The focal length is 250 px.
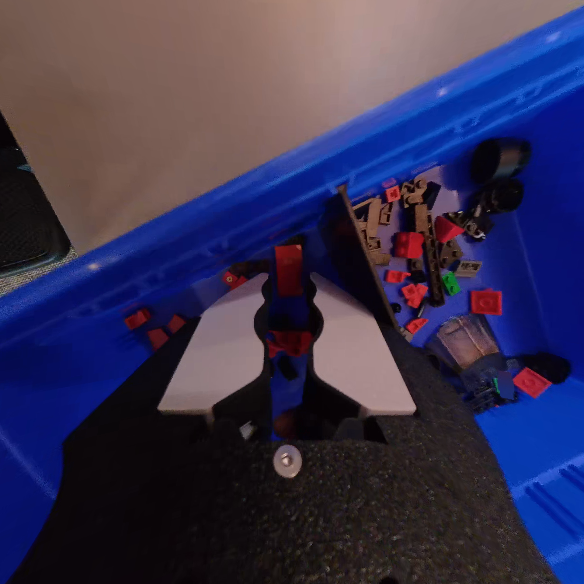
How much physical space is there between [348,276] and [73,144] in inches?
6.56

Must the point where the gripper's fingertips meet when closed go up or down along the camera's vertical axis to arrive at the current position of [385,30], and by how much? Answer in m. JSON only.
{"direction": "up", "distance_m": 0.142}

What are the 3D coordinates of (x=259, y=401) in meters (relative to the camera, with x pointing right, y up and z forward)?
(-0.010, -0.033, 0.073)

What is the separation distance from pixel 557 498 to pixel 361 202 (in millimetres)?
196

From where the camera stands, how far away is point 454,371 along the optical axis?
16.9 cm

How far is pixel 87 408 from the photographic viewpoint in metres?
0.12

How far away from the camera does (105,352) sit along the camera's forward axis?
0.13 meters

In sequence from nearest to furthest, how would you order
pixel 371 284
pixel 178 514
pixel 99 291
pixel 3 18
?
pixel 178 514 < pixel 99 291 < pixel 371 284 < pixel 3 18

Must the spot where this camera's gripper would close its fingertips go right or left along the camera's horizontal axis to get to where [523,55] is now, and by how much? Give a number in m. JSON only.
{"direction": "right", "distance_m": 0.053}

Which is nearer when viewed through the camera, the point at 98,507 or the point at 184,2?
the point at 98,507

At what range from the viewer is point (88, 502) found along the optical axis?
47mm

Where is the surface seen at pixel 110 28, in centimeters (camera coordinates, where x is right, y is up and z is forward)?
(-9.4, 13.7, 12.7)

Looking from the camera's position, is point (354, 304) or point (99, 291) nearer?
point (99, 291)

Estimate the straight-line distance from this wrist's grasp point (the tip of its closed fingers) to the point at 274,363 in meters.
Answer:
0.07

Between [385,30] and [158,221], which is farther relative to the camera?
[385,30]

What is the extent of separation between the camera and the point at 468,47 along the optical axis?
0.15 m

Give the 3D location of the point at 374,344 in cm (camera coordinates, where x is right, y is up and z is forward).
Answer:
(2.8, -1.8, 8.3)

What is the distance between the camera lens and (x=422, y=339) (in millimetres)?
175

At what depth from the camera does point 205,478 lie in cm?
4.7

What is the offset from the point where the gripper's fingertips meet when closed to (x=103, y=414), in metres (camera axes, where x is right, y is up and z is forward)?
(-0.046, -0.039, -0.083)

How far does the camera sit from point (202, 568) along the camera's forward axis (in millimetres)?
38

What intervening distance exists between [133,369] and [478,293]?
22.7cm

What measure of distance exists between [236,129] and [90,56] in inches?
3.17

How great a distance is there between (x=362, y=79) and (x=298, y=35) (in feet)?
0.14

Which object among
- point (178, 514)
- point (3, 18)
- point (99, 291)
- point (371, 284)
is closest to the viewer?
point (178, 514)

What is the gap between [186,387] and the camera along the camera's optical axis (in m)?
0.07

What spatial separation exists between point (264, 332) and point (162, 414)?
48 mm
